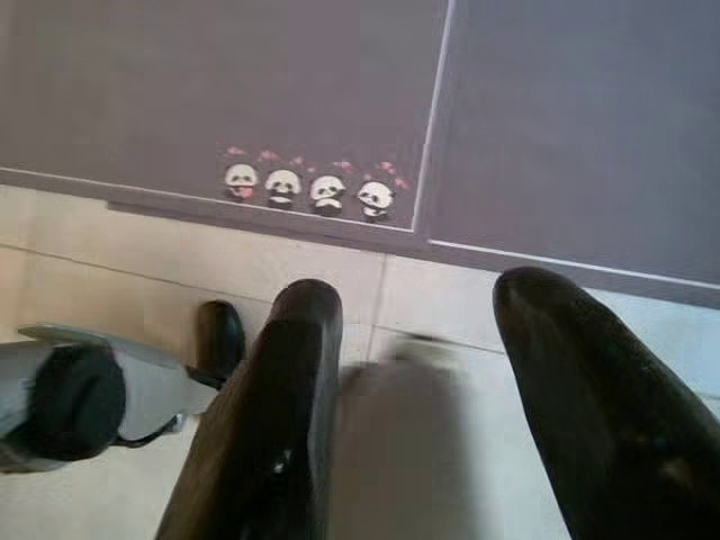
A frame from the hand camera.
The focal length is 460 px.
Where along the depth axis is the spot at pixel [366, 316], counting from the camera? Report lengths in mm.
631 mm
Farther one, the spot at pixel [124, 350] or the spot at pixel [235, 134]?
The spot at pixel [235, 134]
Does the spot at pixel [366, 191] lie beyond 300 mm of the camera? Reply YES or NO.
YES
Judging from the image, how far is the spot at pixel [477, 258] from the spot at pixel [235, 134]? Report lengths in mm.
368 mm
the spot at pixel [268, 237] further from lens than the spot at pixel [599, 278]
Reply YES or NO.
YES
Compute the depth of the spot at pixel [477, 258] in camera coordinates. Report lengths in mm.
590 mm
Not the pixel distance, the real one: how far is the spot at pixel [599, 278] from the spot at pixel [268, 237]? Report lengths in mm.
453 mm
